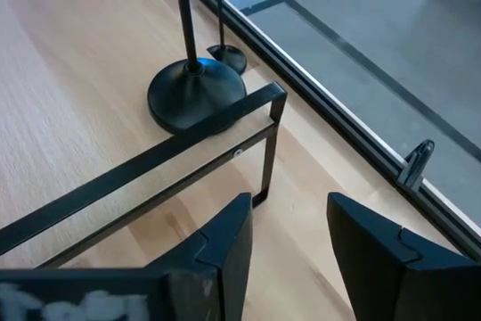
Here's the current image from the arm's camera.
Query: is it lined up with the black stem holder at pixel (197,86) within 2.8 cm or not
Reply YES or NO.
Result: NO
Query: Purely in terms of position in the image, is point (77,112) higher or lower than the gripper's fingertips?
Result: higher
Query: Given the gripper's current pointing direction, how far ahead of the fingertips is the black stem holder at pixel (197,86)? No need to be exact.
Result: roughly 4 in
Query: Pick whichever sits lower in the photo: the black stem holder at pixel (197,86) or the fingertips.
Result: the fingertips
